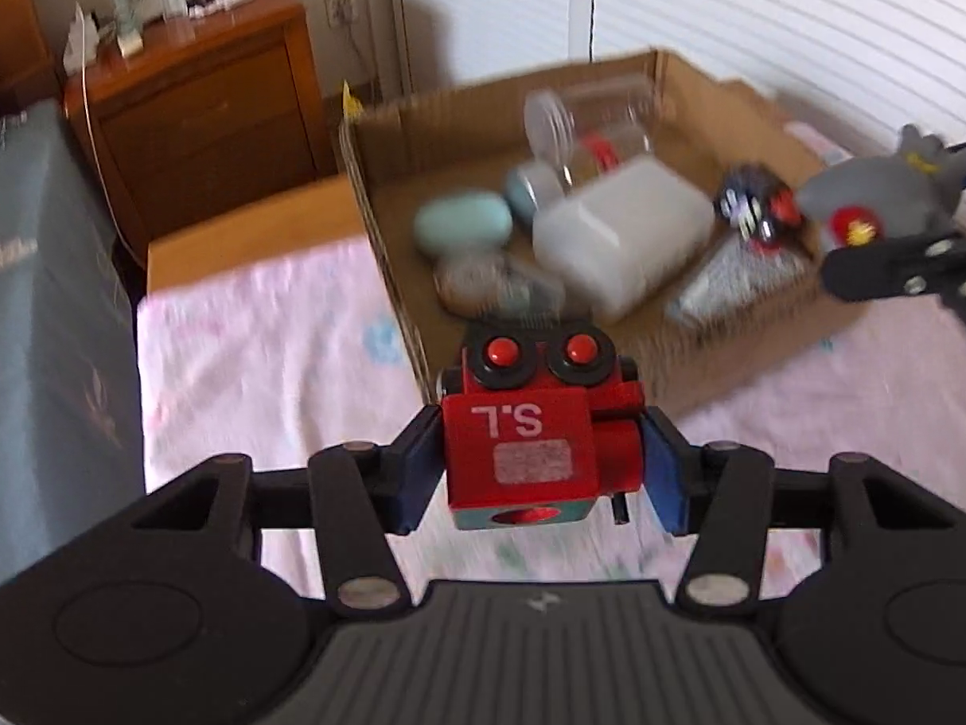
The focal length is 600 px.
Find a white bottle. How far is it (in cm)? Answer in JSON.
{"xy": [618, 237], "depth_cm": 29.7}
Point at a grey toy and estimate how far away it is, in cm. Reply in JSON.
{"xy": [857, 201], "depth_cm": 17.7}
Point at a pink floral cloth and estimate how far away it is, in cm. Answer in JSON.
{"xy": [278, 360], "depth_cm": 31.4}
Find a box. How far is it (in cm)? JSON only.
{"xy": [410, 151], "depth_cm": 40.0}
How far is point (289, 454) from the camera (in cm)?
27.4
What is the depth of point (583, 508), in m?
0.134
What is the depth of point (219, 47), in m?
0.860
